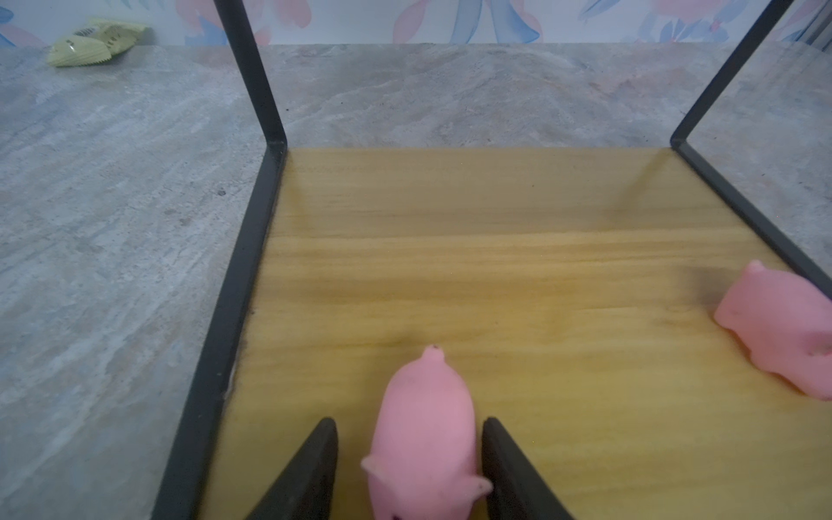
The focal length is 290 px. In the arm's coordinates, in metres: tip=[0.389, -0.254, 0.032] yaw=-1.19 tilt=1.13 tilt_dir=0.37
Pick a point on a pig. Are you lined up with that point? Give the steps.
Pig: pixel (423, 432)
Going straight down, the gripper lands at: (407, 435)
Error right in the image ≈ 0.005 m
Error up in the image ≈ -0.002 m
Image right, in the arm's axes = (cos(yaw), sin(yaw)) = (cos(-1.19), sin(-1.19)) = (0.372, -0.928)
Image up, in the arm's axes = (-sin(yaw), cos(yaw)) = (0.928, 0.372)
Move = error right · image right + error up · image up = 0.005 · (0.372, -0.928) + (-0.002) · (0.928, 0.372) = (0.000, -0.005) m
Target = tip + move = (0.389, -0.254) + (0.000, -0.005) = (0.389, -0.259) m
Distance to move = √(0.000² + (-0.005)²) = 0.005 m
Lined up (within 0.02 m)? 0.005 < 0.02, so yes
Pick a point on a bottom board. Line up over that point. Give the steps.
Bottom board: pixel (495, 270)
Going straight down, the gripper lands at: (407, 435)
Error right in the image ≈ 0.044 m
Error up in the image ≈ 0.069 m
Image right, in the arm's axes = (cos(yaw), sin(yaw)) = (cos(-1.19), sin(-1.19)) = (0.372, -0.928)
Image up, in the arm's axes = (-sin(yaw), cos(yaw)) = (0.928, 0.372)
Move = error right · image right + error up · image up = 0.044 · (0.372, -0.928) + 0.069 · (0.928, 0.372) = (0.080, -0.015) m
Target = tip + move = (0.389, -0.254) + (0.080, -0.015) = (0.469, -0.269) m
Distance to move = √(0.080² + (-0.015)²) = 0.081 m
Lined up already (within 0.02 m)? 0.081 ≥ 0.02, so no
